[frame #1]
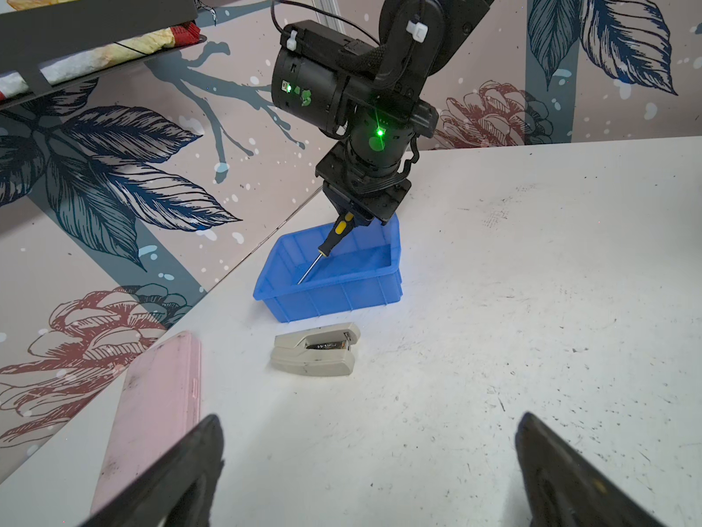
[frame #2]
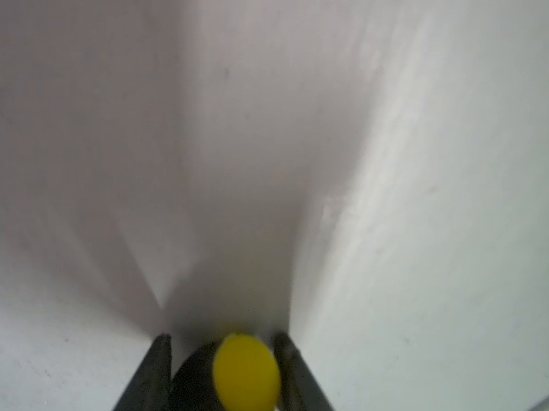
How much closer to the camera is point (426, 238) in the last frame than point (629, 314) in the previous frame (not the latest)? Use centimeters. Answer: 19.6 cm
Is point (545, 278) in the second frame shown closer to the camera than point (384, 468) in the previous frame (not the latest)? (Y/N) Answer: Y
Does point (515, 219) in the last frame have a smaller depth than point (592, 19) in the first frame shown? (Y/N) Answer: Y
